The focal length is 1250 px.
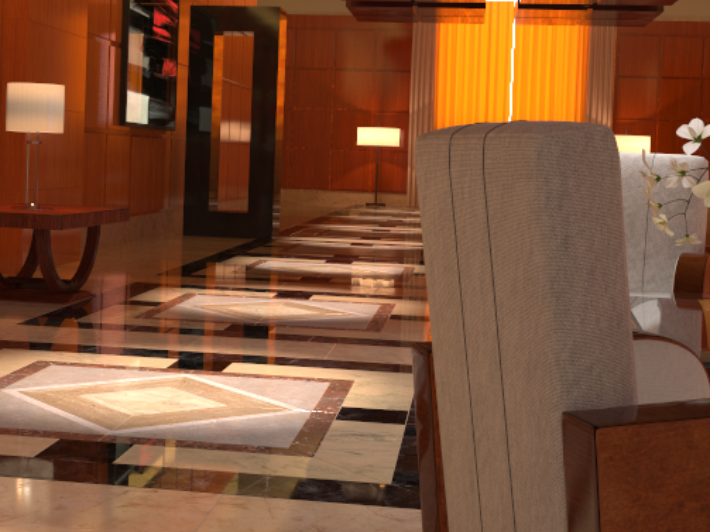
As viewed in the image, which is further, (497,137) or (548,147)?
(497,137)

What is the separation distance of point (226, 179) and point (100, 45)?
6015 millimetres

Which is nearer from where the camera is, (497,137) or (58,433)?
(497,137)

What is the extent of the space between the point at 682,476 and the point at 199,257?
927 cm

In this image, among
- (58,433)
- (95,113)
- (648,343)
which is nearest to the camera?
(648,343)

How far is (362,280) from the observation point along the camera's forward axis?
9358mm

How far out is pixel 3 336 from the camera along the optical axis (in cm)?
586

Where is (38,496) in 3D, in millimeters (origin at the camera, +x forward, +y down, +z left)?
(3226, 595, 818)

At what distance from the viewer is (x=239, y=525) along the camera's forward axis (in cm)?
307

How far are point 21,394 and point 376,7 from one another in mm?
15714

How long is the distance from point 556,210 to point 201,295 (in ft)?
20.8

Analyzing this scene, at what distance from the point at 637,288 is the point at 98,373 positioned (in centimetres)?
218

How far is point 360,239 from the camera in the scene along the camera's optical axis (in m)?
14.1

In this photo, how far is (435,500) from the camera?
7.45ft

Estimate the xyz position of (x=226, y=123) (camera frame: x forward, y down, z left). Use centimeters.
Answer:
(1648, -189, 171)

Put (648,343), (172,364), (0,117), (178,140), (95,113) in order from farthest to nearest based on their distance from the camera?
1. (178,140)
2. (95,113)
3. (0,117)
4. (172,364)
5. (648,343)

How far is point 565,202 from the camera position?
5.55 feet

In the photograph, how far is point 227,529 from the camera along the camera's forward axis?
3027mm

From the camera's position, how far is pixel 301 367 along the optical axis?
5.38 meters

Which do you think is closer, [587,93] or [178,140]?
[178,140]

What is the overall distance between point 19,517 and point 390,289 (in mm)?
5810

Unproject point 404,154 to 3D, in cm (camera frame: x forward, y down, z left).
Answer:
(2476, -221, -97)

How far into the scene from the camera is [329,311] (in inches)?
291
